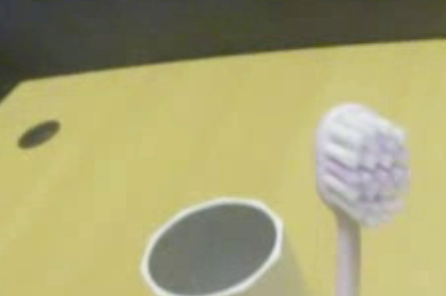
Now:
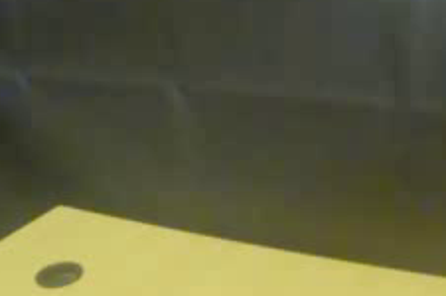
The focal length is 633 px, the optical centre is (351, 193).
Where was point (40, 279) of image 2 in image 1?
[22, 143]
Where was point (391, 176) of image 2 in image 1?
out of view
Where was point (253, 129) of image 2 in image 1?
out of view
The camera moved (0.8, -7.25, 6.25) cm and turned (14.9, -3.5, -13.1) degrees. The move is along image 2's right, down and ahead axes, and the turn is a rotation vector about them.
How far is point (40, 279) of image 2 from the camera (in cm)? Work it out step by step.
Same point in image 1: (22, 143)
Lens distortion: too large to triangulate
Depth by eye ≈ 59.3 cm
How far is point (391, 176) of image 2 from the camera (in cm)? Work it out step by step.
Same point in image 1: out of view, so can't triangulate
Depth by eye ≈ 62.7 cm
